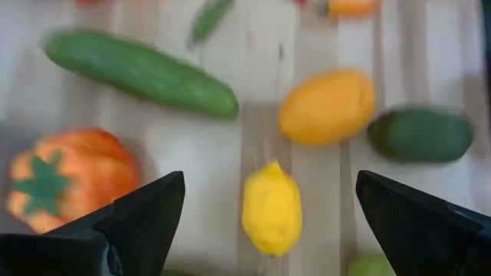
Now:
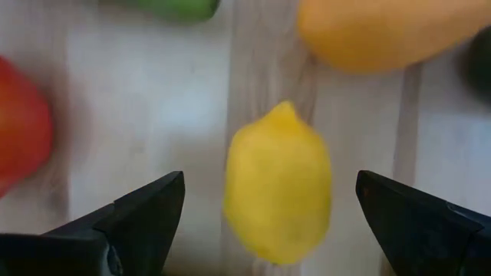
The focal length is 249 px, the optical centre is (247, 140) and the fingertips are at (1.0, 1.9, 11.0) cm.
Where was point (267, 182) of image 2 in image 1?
[266, 205]
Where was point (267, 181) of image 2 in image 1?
[266, 204]
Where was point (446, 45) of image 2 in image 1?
[359, 128]
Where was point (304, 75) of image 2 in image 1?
[284, 147]
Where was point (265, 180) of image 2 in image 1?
[265, 204]
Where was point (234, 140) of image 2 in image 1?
[247, 182]
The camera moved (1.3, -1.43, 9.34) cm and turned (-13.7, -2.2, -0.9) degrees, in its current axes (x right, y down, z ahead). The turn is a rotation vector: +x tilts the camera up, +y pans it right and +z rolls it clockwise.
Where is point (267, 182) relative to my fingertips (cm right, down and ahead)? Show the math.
Same point in image 1: (266, 205)
Lens distortion: small
With the camera's turn undone = (266, 205) rotated by (13.7, 2.2, 0.9) degrees = (274, 145)
Parallax in y = 145 - 182 = -37 px
Pixels from centre = 145 - 140 = 5 px
Depth = (focal length * move down - pixels from centre * move ahead) / parallax = (249 * (-1.43) - 5 * 9.34) / (-37) = (-356.07 - 46.7) / (-37) = -402.77 / (-37) = 10.9 cm
Right of the camera = (x - centre x) * depth / focal length = (267 - 247) * 10.9 / 249 = 0.9 cm
Down from the camera = (y - centre y) * depth / focal length = (182 - 140) * 10.9 / 249 = 1.8 cm
From the fingertips = (right, down, depth) - fingertips = (0.9, 1.8, 10.9) - (1.0, 1.9, 11.0) = (-0.1, -0.1, -0.1) cm
Between the fingers? yes
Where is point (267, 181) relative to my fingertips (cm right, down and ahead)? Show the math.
Same point in image 1: (266, 204)
Lens distortion: small
With the camera's turn undone = (266, 204) rotated by (13.7, 2.2, 0.9) degrees = (274, 144)
Parallax in y = 144 - 181 = -37 px
Pixels from centre = 144 - 140 = 4 px
Depth = (focal length * move down - pixels from centre * move ahead) / parallax = (249 * (-1.43) - 4 * 9.34) / (-37) = (-356.07 - 37.36) / (-37) = -393.43 / (-37) = 10.6 cm
Right of the camera = (x - centre x) * depth / focal length = (267 - 247) * 10.6 / 249 = 0.9 cm
Down from the camera = (y - centre y) * depth / focal length = (181 - 140) * 10.6 / 249 = 1.7 cm
From the fingertips = (right, down, depth) - fingertips = (0.9, 1.7, 10.6) - (1.0, 1.9, 11.0) = (-0.1, -0.2, -0.4) cm
Between the fingers? yes
